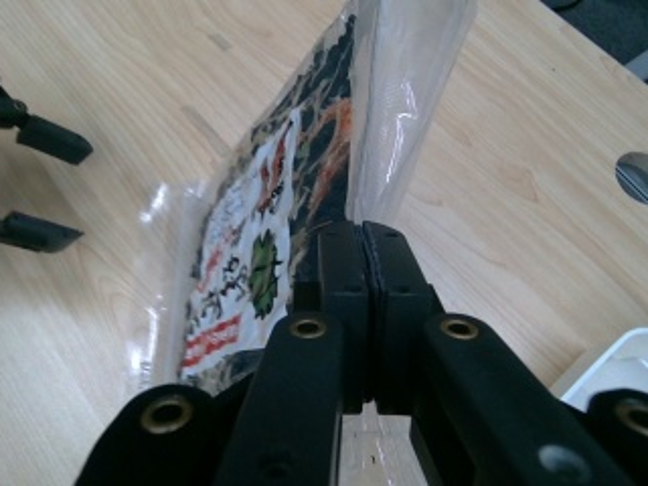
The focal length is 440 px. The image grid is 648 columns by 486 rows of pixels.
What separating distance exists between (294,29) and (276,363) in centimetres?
37.8

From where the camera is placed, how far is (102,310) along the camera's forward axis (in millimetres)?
283

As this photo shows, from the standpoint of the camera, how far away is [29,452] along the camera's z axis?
251 mm

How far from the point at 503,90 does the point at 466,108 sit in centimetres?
4.0

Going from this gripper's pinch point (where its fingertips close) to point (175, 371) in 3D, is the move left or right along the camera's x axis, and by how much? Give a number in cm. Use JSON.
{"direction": "left", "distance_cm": 10.0}

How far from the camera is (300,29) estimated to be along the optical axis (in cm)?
38.2

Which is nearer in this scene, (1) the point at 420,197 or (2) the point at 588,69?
(1) the point at 420,197

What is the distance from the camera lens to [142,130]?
0.335 meters

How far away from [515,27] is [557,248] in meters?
0.216

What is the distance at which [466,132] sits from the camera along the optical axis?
0.356 meters

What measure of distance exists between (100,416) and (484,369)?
26.7 centimetres

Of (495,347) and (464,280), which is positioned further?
(464,280)

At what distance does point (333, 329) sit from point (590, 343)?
0.975 feet

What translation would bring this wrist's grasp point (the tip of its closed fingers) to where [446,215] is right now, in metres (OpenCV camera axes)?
(0.083, -0.027, 0.215)

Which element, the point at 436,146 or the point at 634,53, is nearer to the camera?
the point at 436,146

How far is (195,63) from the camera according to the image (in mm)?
361

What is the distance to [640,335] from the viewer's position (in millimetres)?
250

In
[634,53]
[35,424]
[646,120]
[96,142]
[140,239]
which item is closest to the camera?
[35,424]

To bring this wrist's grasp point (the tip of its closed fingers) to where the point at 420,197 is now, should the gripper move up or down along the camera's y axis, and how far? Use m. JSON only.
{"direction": "up", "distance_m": 0.041}

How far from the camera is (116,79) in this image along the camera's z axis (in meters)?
0.350

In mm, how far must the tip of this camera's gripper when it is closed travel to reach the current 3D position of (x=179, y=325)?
204

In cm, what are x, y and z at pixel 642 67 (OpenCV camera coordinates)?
(87.6, -48.1, 120.9)

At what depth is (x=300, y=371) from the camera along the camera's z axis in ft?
0.206

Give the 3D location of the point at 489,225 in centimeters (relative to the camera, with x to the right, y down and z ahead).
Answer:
(12.2, -1.3, 32.7)

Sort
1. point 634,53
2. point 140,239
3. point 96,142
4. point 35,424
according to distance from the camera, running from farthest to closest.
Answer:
point 634,53 → point 96,142 → point 140,239 → point 35,424

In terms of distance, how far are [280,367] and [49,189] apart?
318mm

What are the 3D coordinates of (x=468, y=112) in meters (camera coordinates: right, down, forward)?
(0.119, -0.108, 0.363)
